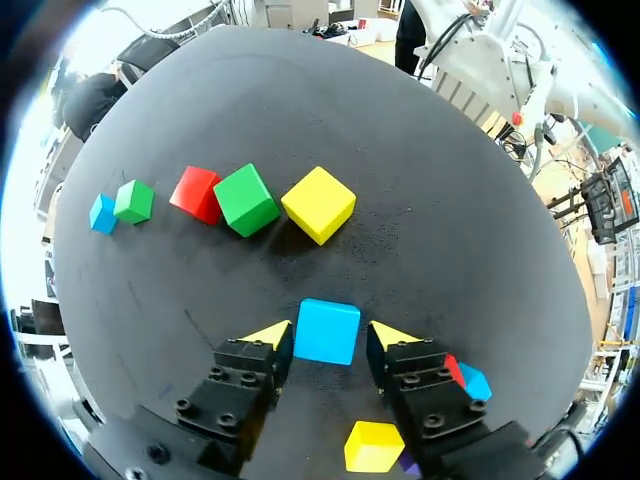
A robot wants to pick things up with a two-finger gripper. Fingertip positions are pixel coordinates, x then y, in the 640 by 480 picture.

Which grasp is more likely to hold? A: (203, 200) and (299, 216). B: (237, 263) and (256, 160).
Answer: B

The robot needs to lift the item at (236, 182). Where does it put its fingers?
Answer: [[226, 226], [281, 188]]

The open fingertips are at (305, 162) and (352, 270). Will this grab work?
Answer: Yes

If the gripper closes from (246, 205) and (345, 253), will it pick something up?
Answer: No

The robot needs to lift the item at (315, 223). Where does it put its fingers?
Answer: [[283, 261], [359, 176]]

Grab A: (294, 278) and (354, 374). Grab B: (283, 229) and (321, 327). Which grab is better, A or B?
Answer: A

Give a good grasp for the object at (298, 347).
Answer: [[284, 320], [369, 332]]

